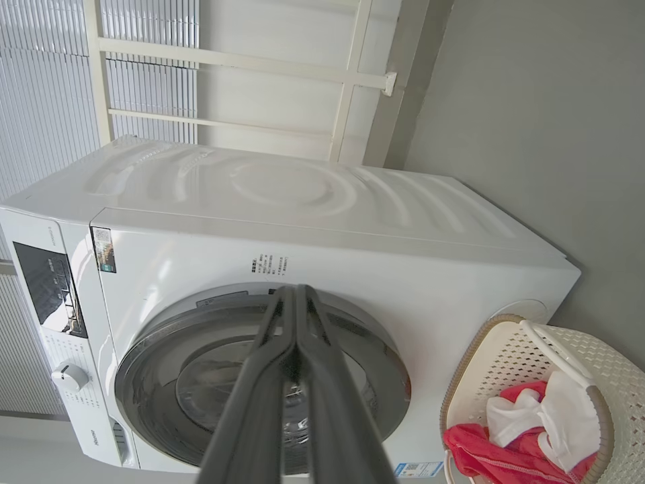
Does the gap between the lens and point (453, 400) exceed 300 mm?
Answer: yes
Which has more distance from the camera: the door at (178, 349) or point (600, 221)?
Answer: point (600, 221)
How far is point (34, 165) from where the picture was taken (mm)? Number only.
Answer: 1224
How far is point (232, 103) from where the picture was taken (mm)? Number only.
Answer: 1202
Which is at a greater distance from the camera, point (32, 249) or point (82, 121)?
Answer: point (82, 121)
